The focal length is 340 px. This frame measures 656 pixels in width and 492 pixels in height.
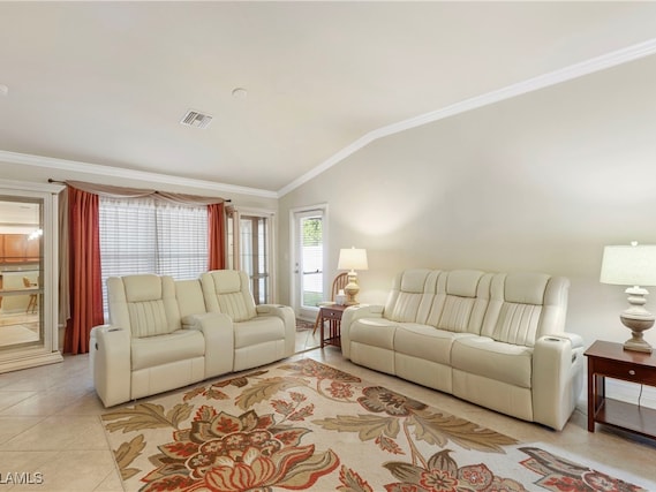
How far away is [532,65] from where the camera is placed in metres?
2.95

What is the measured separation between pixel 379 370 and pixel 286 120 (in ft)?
9.79

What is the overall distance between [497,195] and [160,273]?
4550 millimetres

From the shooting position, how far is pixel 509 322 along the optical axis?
299cm

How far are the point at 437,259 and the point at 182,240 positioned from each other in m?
3.73

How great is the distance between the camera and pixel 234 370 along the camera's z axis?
3464mm

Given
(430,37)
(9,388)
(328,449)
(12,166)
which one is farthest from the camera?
(12,166)

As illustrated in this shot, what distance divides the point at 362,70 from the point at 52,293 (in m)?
4.01

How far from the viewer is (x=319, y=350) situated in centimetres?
429

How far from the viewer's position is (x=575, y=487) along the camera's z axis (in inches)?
71.0

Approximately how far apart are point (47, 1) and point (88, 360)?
3.54 m

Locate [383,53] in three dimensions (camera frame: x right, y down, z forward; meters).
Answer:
(0.46, -1.58, 2.81)

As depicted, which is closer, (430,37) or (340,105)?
(430,37)

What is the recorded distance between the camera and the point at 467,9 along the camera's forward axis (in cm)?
231

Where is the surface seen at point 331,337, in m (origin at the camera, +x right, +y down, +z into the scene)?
(0.05, 1.23, 4.62)

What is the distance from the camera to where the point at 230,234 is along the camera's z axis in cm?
567

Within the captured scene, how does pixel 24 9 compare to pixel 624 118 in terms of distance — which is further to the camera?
pixel 624 118

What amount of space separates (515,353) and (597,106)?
2.21m

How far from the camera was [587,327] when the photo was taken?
2.96 metres

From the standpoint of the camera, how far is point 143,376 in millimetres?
2883

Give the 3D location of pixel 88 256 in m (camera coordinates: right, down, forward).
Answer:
(-2.97, 0.13, 4.27)

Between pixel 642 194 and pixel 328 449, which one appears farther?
pixel 642 194

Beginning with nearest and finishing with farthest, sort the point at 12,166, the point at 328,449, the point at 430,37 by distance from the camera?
the point at 328,449 → the point at 430,37 → the point at 12,166
